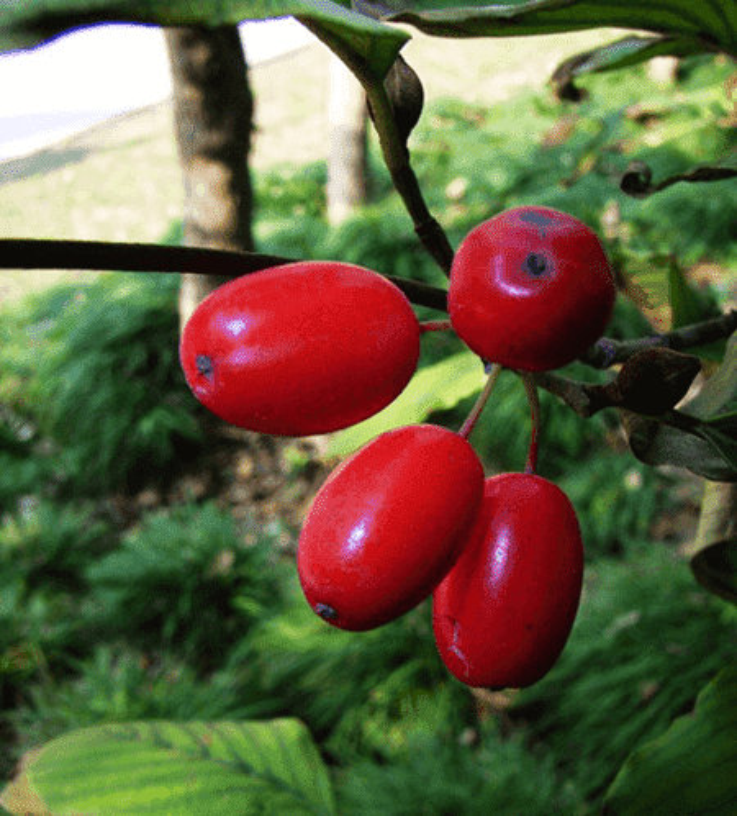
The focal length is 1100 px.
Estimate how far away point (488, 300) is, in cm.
7.2
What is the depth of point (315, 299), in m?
0.073
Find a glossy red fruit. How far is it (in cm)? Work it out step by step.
Pixel: (302, 348)
Edge pixels: (182, 362), (418, 333)
Apparent size = √((418 - 182)² + (362 - 333)²) = 238 px
True size ≈ 1.6 cm
Depth = focal length × true size / apparent size = 1100 × 1.6 / 238 = 7.4 cm
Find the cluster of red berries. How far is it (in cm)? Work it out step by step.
Pixel: (420, 469)
Edge pixels: (354, 266), (505, 685)
Apparent size = √((505 - 354)² + (685 - 266)²) = 445 px
True size ≈ 3.0 cm
Depth = focal length × true size / apparent size = 1100 × 3.0 / 445 = 7.4 cm
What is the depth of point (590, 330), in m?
0.073
